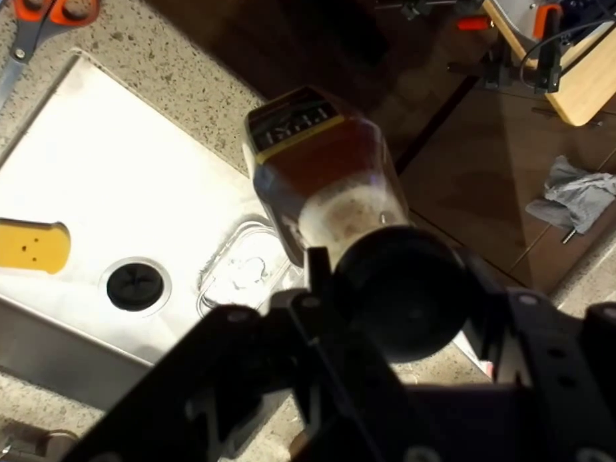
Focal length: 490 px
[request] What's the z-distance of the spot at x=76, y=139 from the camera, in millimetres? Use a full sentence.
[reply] The spot at x=76, y=139 has a depth from the camera of 685 millimetres.
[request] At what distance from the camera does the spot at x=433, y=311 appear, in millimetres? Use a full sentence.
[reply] Seen from the camera, the spot at x=433, y=311 lies at a depth of 150 millimetres.
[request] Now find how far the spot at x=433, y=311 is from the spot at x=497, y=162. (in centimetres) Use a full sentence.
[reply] The distance separating the spot at x=497, y=162 and the spot at x=433, y=311 is roughly 119.7 centimetres.
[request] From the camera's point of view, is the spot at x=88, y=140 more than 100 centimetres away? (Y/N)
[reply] N
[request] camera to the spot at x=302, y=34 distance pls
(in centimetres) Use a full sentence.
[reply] Looking through the camera, the spot at x=302, y=34 is about 141.1 centimetres away.
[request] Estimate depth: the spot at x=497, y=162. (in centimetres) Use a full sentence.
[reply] The camera sees the spot at x=497, y=162 at a depth of 124.4 centimetres.
